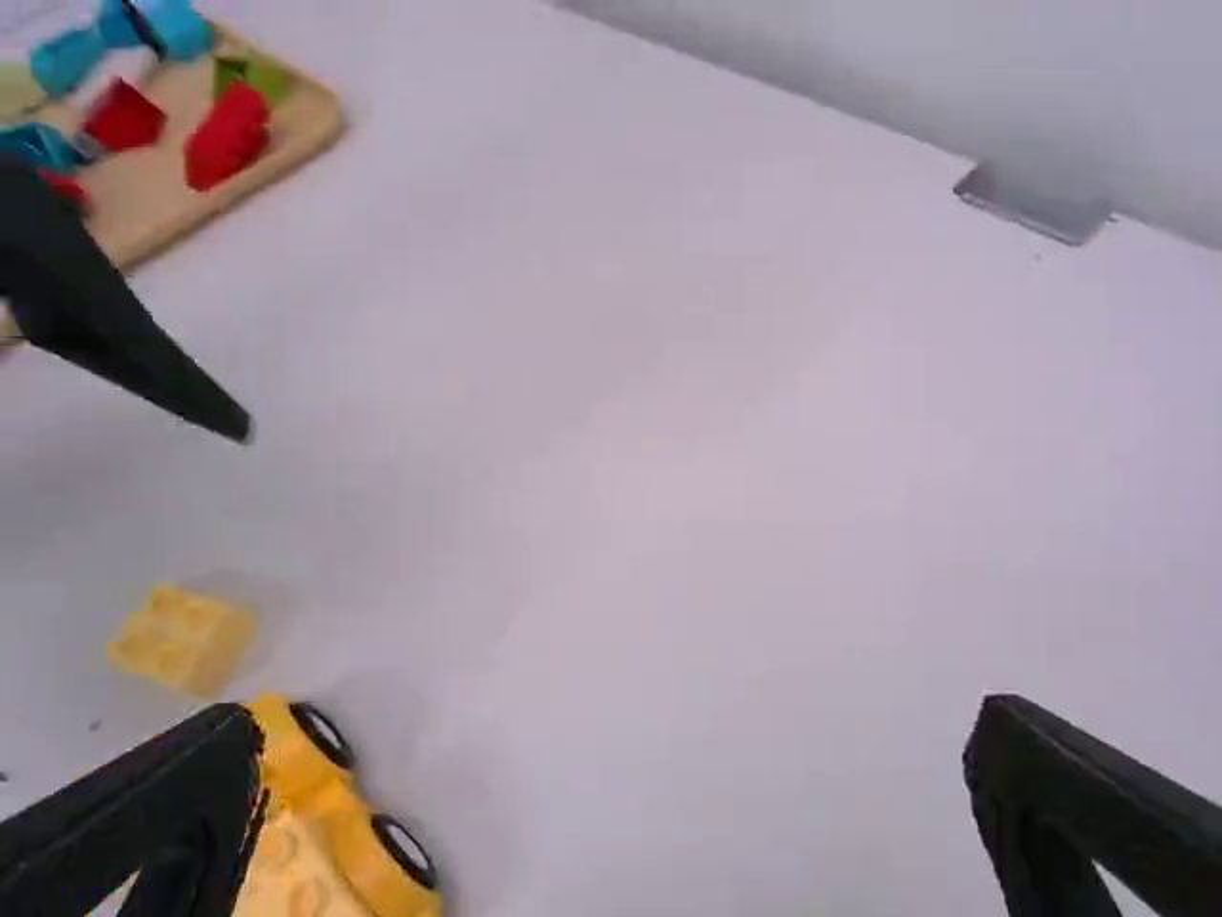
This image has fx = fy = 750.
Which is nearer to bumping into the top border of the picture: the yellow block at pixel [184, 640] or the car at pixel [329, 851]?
The yellow block
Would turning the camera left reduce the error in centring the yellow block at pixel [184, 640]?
Yes
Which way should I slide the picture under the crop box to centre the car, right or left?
Right
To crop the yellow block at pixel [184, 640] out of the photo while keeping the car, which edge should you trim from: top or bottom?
Top
